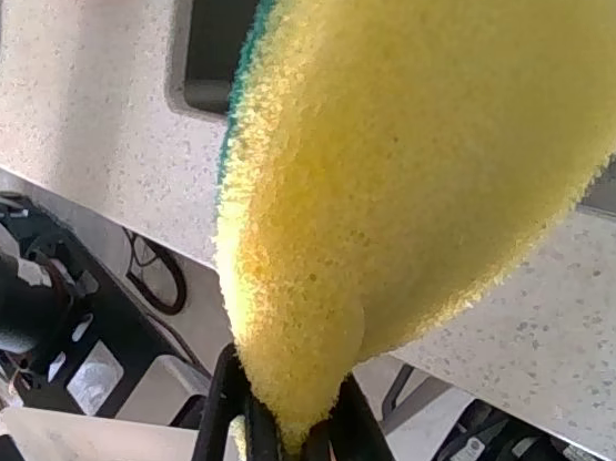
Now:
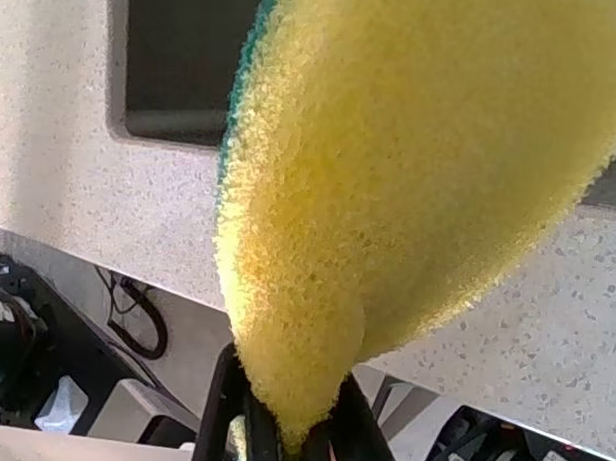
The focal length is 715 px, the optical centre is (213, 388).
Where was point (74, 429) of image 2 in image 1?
[108, 403]
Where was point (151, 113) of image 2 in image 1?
[212, 84]
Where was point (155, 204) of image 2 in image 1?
[212, 182]
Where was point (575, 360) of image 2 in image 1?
out of view
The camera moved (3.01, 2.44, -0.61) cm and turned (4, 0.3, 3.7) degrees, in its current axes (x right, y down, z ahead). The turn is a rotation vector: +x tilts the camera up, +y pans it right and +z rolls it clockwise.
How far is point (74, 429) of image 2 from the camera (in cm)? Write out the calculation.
Same point in image 1: (108, 403)
Lens distortion: small
With the camera's turn undone = (108, 403) rotated by (-4, -0.3, -3.7) degrees = (107, 460)
Shift in x = 107 - 74 = 33 px
Pixels from centre = 107 - 213 = -106 px
Depth = (focal length · move right - pixels from centre · move ahead) / shift = (715 · 3.01 - (-106) · (-0.61)) / 33 = (2152.15 - 64.66) / 33 = 2087.49 / 33 = 63.3 cm
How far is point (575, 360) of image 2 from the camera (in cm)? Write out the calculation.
Same point in image 1: out of view, so can't triangulate
Estimated depth ≈ 31.0 cm
